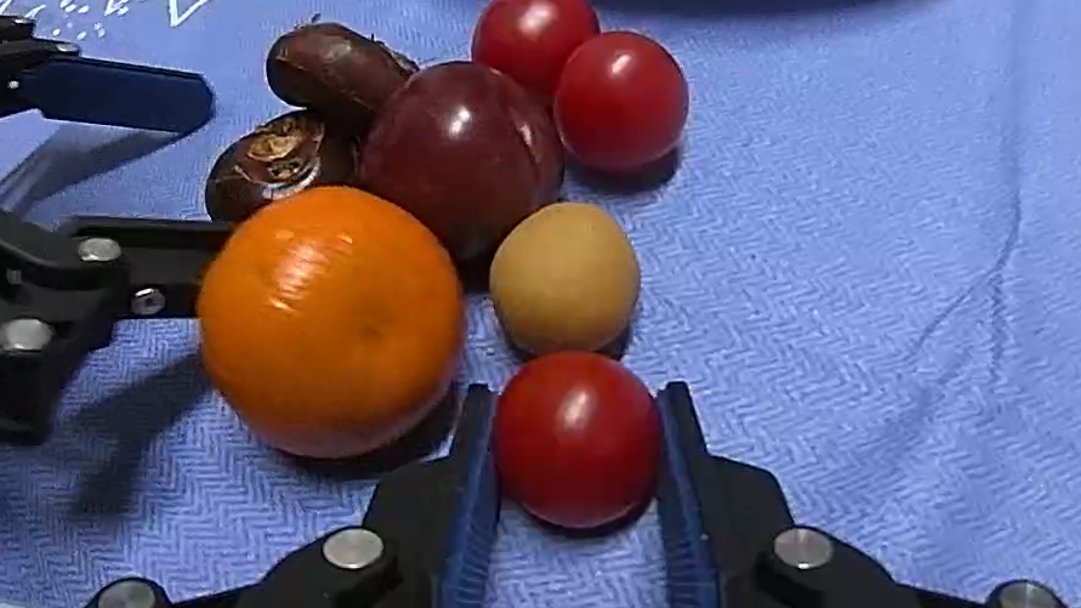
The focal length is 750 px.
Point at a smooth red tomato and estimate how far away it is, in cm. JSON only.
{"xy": [574, 436], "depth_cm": 10.4}
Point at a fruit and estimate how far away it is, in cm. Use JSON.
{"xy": [331, 305], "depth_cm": 11.1}
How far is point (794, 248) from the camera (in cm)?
14.9
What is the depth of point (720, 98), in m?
0.181
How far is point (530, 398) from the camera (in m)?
0.109
